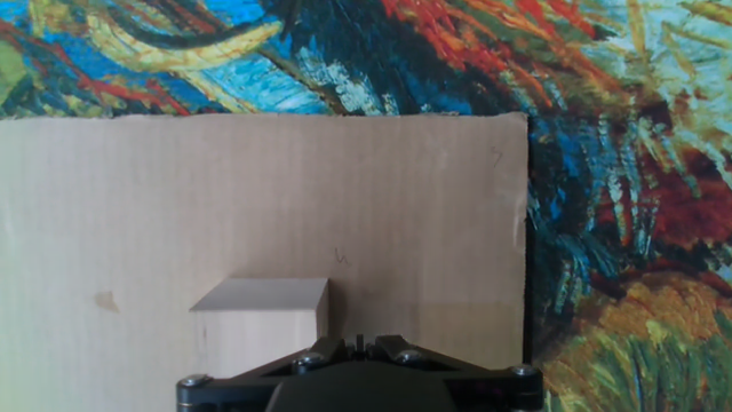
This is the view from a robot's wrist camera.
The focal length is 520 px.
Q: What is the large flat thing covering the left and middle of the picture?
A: A sheet of cardboard.
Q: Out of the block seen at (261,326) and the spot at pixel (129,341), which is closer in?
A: The block seen at (261,326).
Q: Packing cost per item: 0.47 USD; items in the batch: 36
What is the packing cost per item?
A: 0.47 USD
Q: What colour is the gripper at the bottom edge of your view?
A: The gripper is black.
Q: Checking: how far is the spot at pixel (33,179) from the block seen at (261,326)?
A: ~6.7 inches.
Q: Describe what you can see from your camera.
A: A plain, pale box-shaped object sits on a flat brownish sheet of cardboard, just beyond a black gripper at the bottom of the view. Around the sheet is a colourful surface with a painted, brushstroke-like pattern in blue, red, yellow and green.
